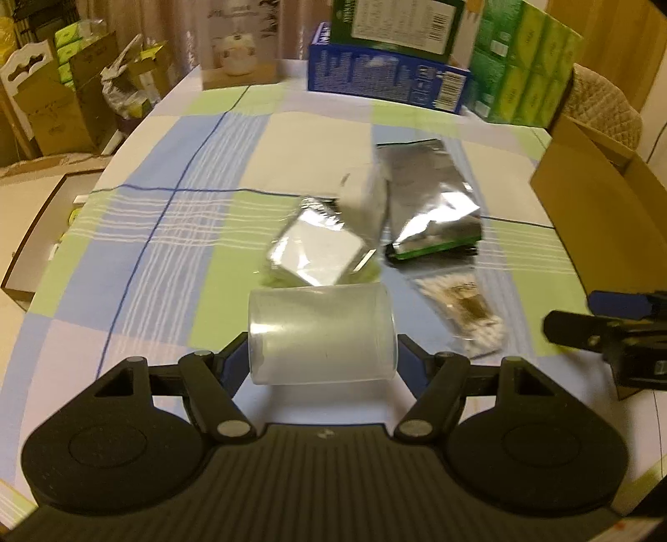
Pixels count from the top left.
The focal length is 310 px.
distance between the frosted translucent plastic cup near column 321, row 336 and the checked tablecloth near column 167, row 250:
0.193 metres
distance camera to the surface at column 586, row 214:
0.272 metres
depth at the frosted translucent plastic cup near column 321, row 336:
0.140 metres
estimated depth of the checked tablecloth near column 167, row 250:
0.261 metres
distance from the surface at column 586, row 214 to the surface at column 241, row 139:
0.443 metres
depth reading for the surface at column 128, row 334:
0.208 metres
